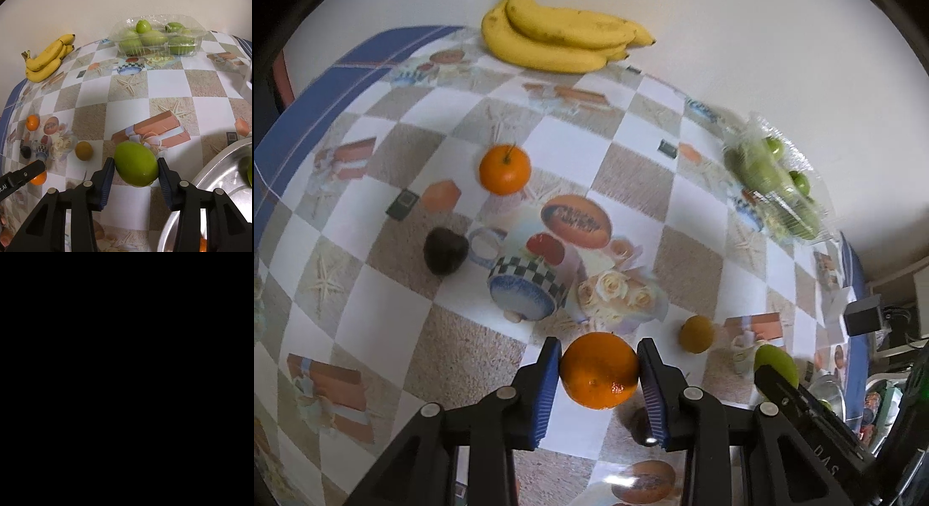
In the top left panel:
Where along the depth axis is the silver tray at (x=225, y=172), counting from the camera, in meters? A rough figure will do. About 0.12m
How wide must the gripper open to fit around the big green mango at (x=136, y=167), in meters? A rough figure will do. About 0.04m
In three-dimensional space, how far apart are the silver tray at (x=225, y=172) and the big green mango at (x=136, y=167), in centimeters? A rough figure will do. About 12cm
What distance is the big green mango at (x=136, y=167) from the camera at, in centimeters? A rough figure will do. About 10cm
